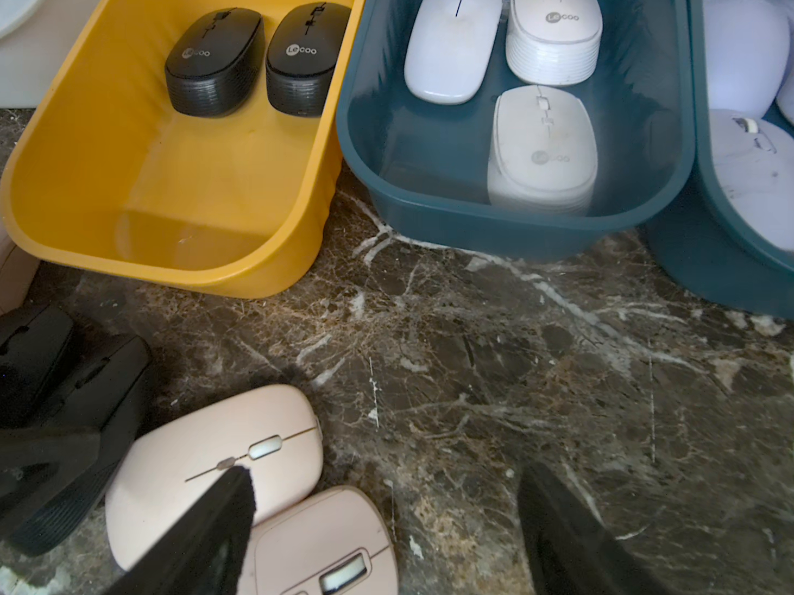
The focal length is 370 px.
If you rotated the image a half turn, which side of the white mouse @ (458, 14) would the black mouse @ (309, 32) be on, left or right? right
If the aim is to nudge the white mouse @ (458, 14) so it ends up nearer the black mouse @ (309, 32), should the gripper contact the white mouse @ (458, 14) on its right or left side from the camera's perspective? right
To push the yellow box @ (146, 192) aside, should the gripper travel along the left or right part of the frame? left
